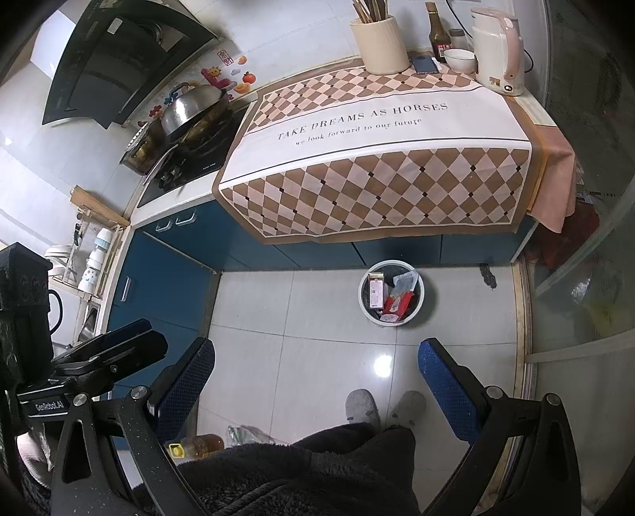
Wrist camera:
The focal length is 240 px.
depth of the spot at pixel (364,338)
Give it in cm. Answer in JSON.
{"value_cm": 111.0}

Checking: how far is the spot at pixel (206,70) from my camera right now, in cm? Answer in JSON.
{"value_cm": 74.8}

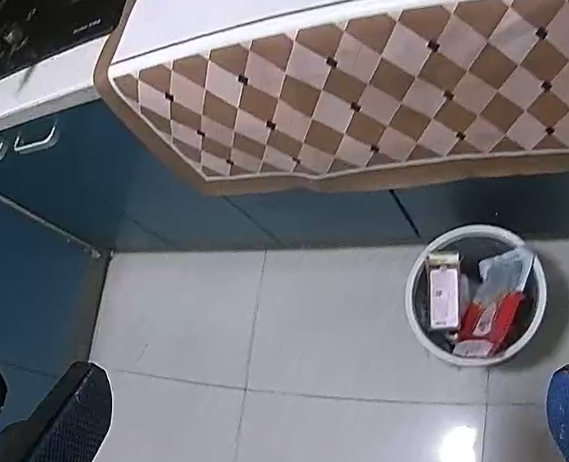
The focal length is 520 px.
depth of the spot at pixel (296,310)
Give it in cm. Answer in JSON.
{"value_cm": 131.5}

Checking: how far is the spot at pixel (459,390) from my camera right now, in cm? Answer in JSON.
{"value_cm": 105.4}

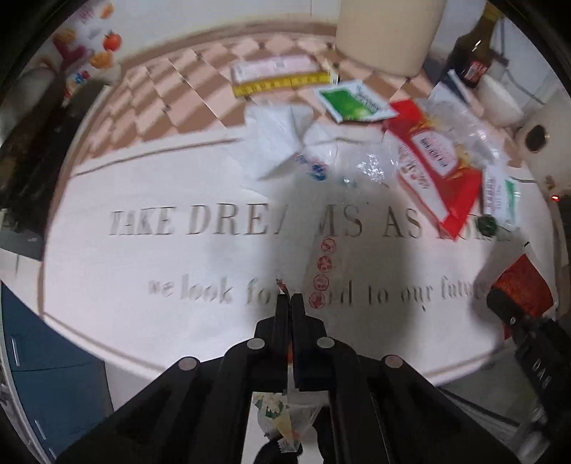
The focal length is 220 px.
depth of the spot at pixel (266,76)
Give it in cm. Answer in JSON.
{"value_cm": 27.0}

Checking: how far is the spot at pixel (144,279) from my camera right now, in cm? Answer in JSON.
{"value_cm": 18.9}

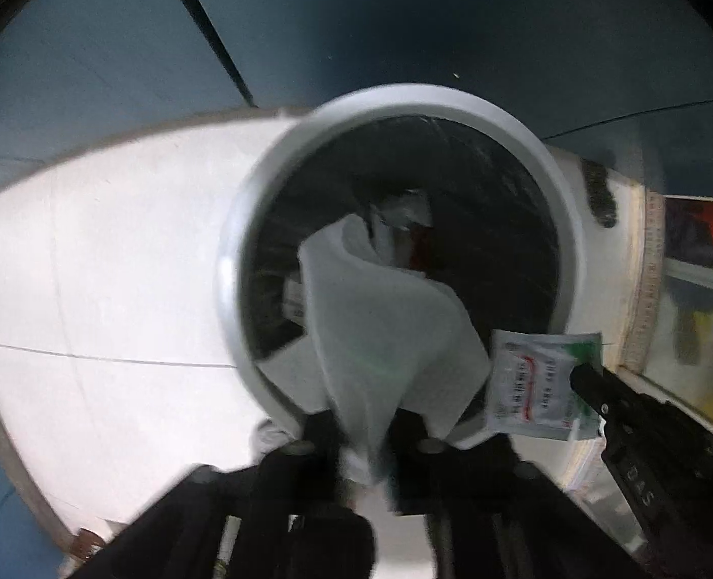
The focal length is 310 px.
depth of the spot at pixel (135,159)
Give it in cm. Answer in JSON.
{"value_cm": 39.1}

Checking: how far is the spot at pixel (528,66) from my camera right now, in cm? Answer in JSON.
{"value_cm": 18.4}

